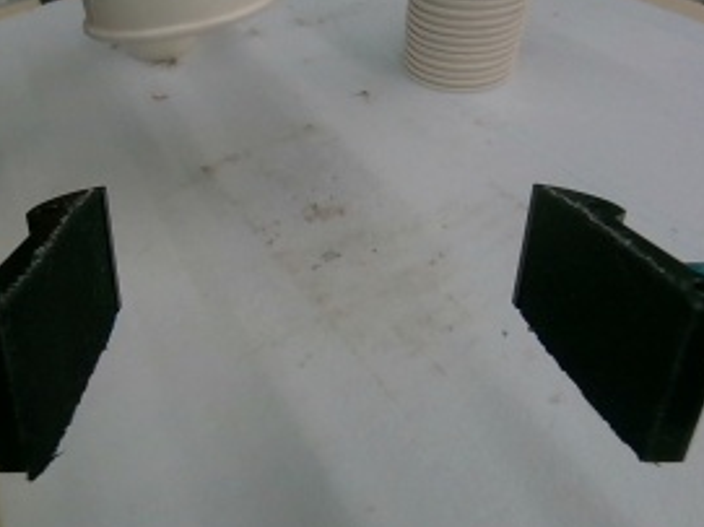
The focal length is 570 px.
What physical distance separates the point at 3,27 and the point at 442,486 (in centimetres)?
49.4

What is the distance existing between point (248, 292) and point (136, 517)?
10.3cm

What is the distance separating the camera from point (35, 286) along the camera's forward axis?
7.5 cm

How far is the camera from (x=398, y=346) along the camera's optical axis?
233 mm

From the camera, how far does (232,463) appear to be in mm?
197

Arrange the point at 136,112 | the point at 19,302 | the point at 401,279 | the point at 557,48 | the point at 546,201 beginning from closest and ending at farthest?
the point at 19,302
the point at 546,201
the point at 401,279
the point at 136,112
the point at 557,48

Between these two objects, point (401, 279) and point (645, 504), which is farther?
point (401, 279)

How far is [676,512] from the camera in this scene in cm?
19.4

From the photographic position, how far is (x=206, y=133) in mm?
336

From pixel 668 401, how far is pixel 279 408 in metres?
0.151

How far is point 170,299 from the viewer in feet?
0.809

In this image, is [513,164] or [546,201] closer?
[546,201]

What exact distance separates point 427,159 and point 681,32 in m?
0.231

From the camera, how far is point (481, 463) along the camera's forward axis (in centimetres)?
20.2

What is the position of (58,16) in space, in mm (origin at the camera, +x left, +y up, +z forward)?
(254, 215, 452)

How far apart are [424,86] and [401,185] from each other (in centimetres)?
10.2

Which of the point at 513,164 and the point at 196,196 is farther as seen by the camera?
the point at 513,164

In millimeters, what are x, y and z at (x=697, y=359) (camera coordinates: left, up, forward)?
(-44, -12, 80)

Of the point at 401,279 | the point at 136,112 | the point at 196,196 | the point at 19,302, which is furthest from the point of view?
the point at 136,112

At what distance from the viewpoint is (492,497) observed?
0.636 feet

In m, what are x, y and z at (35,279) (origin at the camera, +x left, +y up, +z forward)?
(0.045, -0.002, 0.075)

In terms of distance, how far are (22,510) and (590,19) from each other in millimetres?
463

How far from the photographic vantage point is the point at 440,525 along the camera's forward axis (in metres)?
0.187
